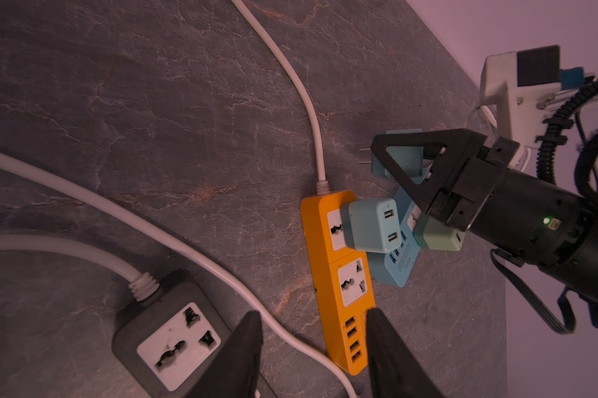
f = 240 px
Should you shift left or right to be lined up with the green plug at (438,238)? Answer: Right
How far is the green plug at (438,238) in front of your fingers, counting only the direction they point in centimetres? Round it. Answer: 15 cm
